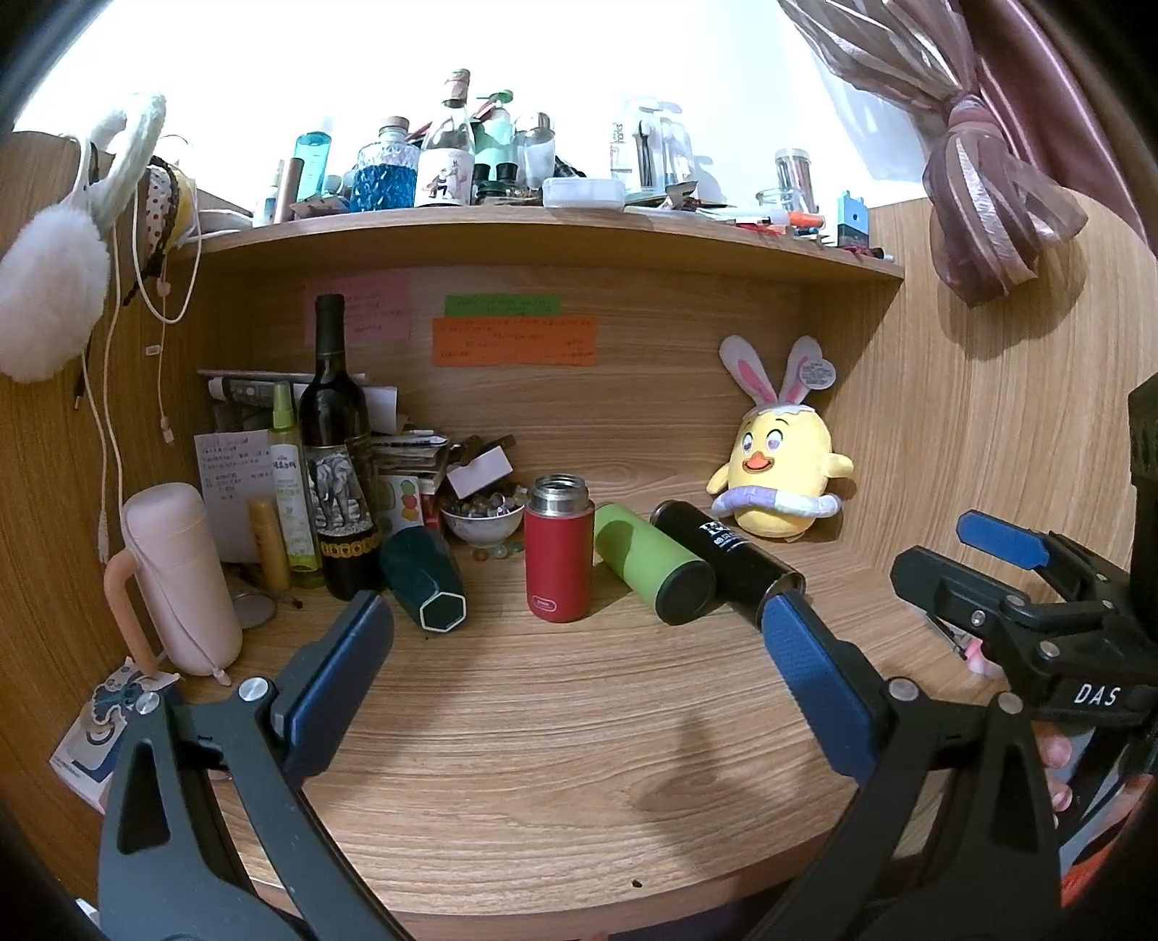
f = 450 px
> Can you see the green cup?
yes
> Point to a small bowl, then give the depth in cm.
<480, 527>, 49.6 centimeters
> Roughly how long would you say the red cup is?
about 13.5 centimeters
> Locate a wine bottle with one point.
<336, 464>
